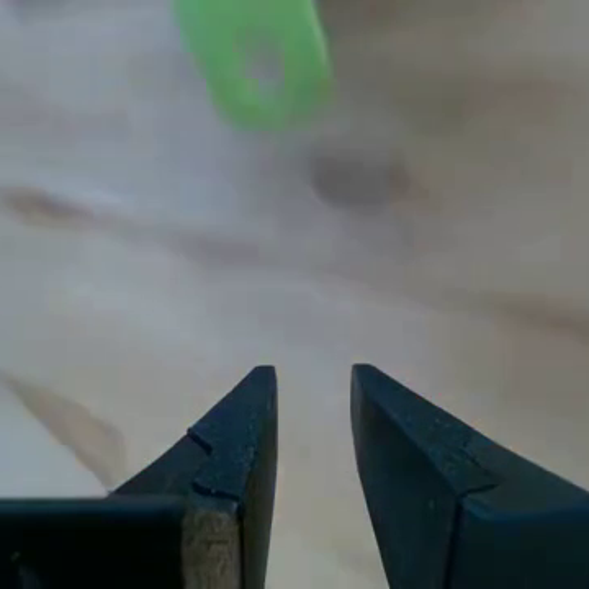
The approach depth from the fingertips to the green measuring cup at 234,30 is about 0.028 meters.
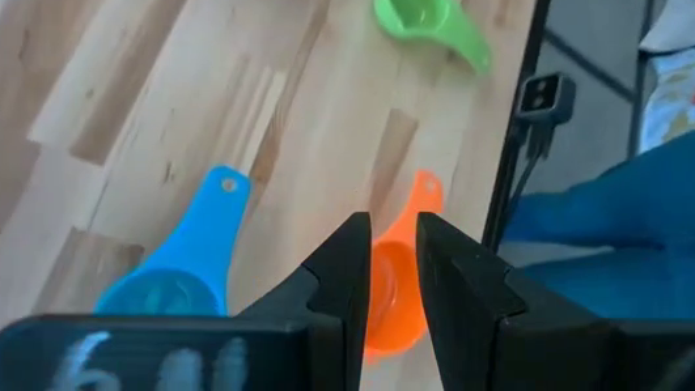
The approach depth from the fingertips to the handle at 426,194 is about 0.254 meters.
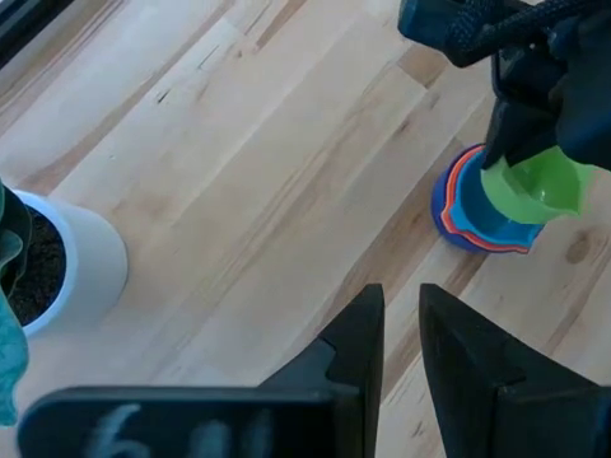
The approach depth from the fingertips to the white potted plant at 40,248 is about 0.139 meters.
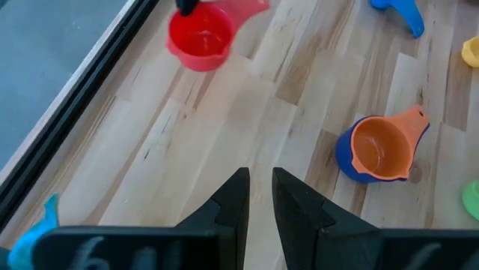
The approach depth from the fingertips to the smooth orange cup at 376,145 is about 0.229 meters.
